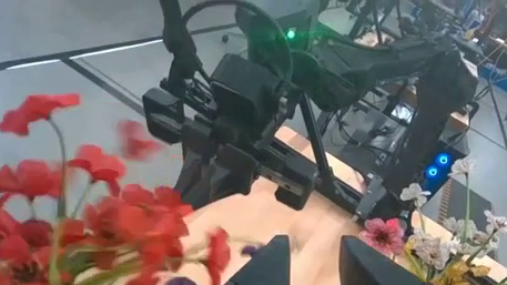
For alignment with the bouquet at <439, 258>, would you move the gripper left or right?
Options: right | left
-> right
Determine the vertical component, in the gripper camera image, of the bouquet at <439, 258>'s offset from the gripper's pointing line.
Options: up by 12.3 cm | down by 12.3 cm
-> down by 12.3 cm
